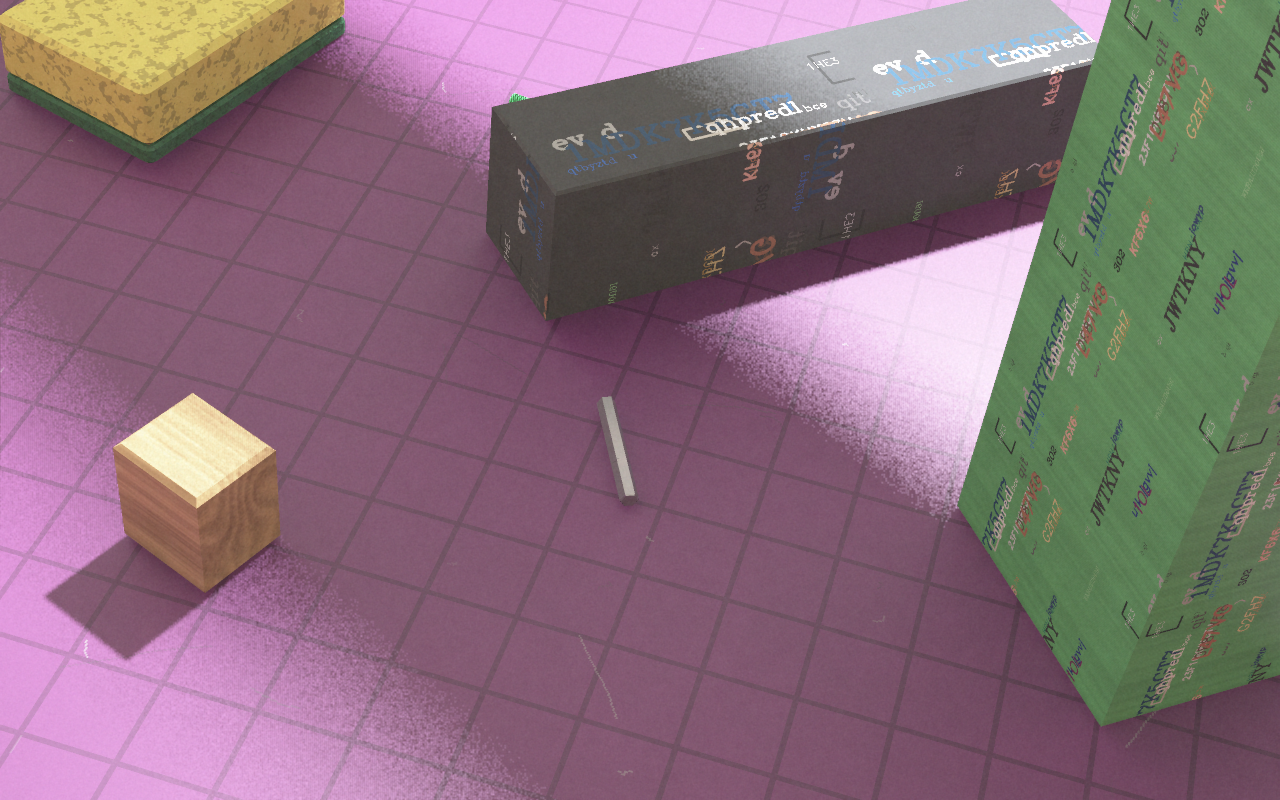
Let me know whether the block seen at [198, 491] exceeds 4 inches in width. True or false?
false

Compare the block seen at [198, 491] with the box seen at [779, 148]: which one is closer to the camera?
The nearer one is the block.

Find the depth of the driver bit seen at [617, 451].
The depth is 19.8 inches.

